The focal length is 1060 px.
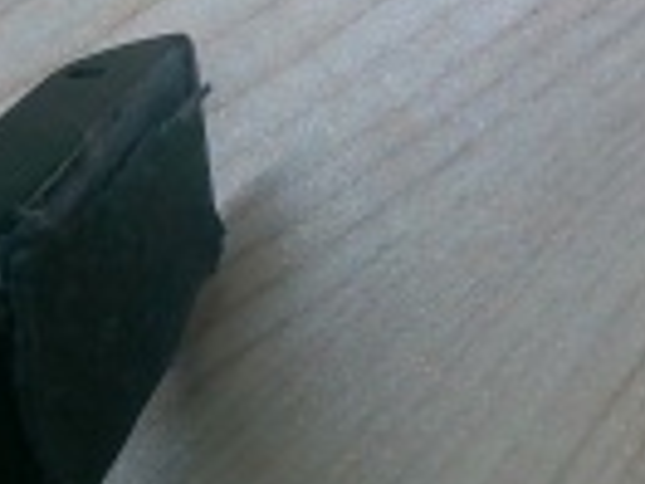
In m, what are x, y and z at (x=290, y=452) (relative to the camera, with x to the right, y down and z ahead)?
(-0.002, 0.019, 0.100)

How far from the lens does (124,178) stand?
0.080 m

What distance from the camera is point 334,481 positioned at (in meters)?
0.098

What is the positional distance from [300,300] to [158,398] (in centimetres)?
1.5

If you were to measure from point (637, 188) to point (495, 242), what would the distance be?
0.049 feet

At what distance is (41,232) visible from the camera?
0.067 metres

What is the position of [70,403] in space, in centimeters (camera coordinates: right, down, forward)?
(-1.5, 1.0, 7.1)

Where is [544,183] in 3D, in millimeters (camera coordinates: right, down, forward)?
(22, -6, 103)

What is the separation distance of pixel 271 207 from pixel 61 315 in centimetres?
4.0

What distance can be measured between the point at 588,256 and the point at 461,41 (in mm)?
27

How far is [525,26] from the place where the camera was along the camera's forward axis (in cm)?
10.9

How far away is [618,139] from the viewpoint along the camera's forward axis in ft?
0.339

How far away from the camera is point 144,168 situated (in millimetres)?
83

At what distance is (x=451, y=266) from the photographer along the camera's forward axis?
10.2cm

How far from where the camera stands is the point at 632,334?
97 millimetres

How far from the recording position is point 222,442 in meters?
0.101
